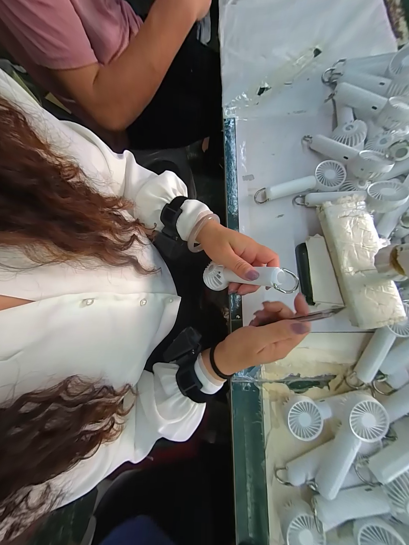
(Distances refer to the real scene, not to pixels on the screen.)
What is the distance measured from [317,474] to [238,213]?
43.7cm

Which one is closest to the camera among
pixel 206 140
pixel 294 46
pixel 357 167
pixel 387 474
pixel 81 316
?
pixel 81 316

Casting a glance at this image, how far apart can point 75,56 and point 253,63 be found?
364 mm

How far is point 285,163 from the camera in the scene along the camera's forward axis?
374mm

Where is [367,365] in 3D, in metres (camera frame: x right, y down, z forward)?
(0.269, 0.153, 0.296)

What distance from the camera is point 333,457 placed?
26.2cm

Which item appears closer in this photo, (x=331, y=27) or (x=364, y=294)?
(x=364, y=294)

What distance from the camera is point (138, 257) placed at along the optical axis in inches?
9.07

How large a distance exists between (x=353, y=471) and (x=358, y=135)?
569 mm

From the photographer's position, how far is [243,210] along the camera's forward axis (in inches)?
14.10

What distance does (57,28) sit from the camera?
11.66 inches

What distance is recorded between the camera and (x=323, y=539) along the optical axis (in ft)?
0.81

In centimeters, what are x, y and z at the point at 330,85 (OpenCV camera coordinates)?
(28.1, -41.8, 39.9)

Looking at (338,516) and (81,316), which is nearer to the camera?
(81,316)

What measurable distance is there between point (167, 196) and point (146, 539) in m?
0.65

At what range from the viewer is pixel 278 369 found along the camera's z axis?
1.030 ft

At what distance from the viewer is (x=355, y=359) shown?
1.020 feet

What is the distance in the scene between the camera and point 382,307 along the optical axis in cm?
27.7

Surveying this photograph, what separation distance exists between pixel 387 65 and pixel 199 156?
1007 millimetres

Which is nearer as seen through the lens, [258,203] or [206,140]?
[258,203]

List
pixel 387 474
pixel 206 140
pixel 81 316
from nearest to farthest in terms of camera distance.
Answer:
pixel 81 316
pixel 387 474
pixel 206 140

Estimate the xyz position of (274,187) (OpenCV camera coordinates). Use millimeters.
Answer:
(133, -162, 340)

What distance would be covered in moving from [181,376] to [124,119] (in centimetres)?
53.2
